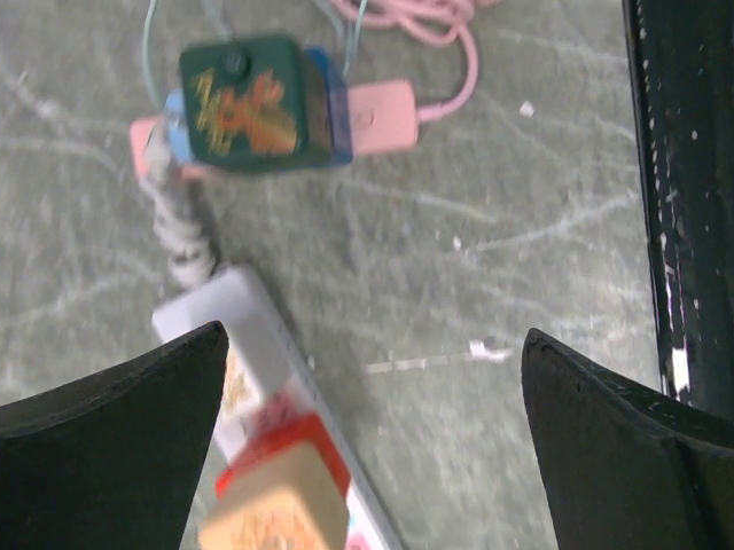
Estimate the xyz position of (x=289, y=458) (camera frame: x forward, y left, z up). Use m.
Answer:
(0.269, 0.041, -0.099)

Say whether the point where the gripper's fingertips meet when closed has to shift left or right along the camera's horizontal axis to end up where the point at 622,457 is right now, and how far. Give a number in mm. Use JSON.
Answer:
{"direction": "right", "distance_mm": 41}

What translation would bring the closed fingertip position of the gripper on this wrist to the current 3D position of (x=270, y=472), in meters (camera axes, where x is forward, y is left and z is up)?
(0.111, 0.053, -0.085)

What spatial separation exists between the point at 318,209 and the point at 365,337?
0.335 feet

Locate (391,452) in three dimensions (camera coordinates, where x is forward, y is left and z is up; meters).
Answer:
(0.378, -0.019, -0.136)

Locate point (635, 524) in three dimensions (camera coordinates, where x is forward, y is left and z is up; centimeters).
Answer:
(7.6, -4.3, -4.0)

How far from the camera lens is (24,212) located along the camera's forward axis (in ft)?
1.328

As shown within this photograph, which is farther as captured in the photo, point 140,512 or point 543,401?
point 543,401

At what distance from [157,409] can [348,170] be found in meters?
0.282

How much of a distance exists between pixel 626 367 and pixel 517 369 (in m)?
0.078

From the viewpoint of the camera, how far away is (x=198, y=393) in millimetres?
128

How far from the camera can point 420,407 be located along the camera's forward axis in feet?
1.222

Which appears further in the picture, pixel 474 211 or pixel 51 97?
pixel 51 97

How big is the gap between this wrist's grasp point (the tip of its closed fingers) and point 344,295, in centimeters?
22.5

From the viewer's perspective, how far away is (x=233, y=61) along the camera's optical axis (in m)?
0.221

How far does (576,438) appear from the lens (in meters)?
0.100

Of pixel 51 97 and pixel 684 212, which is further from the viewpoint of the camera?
pixel 51 97

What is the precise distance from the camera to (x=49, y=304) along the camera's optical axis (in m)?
0.408

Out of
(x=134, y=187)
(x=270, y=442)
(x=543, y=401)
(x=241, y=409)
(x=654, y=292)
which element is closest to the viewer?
(x=543, y=401)

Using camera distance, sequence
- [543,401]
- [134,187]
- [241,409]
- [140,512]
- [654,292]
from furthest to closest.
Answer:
[134,187], [654,292], [241,409], [543,401], [140,512]

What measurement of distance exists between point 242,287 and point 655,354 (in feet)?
0.983

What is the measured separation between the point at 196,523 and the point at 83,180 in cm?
28.8

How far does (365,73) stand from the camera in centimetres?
35.9

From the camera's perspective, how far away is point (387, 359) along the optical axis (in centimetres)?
37.3

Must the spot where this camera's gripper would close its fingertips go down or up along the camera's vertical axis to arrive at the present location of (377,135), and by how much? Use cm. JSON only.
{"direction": "up", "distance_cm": 11.2}

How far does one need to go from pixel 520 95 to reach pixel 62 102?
347mm

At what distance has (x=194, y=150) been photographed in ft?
0.760
